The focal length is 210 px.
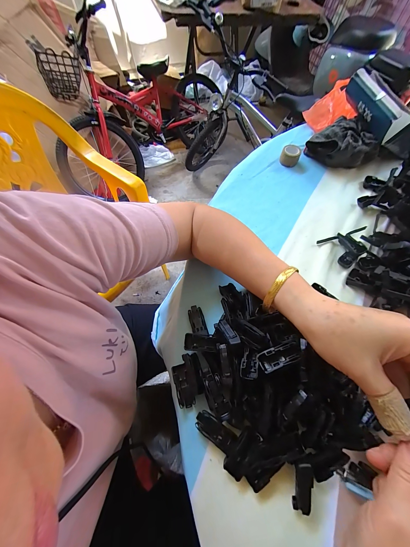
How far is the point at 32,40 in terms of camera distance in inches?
46.93

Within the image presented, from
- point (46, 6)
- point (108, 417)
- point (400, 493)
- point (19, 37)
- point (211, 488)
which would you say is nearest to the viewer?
point (400, 493)

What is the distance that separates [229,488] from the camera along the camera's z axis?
0.22 meters

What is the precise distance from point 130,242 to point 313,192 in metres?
0.37

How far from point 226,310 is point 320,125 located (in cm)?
53.0

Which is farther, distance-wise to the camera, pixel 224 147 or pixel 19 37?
pixel 224 147

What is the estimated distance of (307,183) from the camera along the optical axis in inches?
16.83

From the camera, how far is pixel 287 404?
0.22 metres

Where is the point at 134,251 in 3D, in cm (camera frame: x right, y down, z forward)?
(-7.5, -2.3, 22.4)

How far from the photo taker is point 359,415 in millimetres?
250

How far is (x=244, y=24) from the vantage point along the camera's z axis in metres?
1.30

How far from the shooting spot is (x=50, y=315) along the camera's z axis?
0.567ft

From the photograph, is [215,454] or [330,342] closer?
[330,342]

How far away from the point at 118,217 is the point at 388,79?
189.4cm

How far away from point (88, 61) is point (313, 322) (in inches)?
77.31

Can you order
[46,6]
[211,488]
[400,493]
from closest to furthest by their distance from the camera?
[400,493] → [211,488] → [46,6]

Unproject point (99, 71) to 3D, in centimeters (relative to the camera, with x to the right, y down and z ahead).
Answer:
(-87.4, -167.8, 174.4)

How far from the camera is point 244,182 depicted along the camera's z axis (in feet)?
1.39

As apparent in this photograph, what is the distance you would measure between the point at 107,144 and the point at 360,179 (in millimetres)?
1523

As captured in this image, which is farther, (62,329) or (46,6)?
(46,6)

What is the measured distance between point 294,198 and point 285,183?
1.76 inches

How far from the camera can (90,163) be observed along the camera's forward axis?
2.608 feet

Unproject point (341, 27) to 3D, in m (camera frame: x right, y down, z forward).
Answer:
(0.982, -1.767, 1.508)
